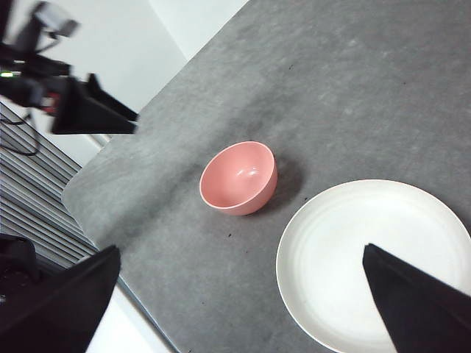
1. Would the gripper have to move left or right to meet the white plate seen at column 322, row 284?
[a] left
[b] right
b
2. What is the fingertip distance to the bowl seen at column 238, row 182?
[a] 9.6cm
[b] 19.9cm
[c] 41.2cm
c
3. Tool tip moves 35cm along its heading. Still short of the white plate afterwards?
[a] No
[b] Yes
a
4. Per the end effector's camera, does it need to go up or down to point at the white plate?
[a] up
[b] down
b
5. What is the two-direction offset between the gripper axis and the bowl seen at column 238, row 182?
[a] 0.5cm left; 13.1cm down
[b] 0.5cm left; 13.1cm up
a
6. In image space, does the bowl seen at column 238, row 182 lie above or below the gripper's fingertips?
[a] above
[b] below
a
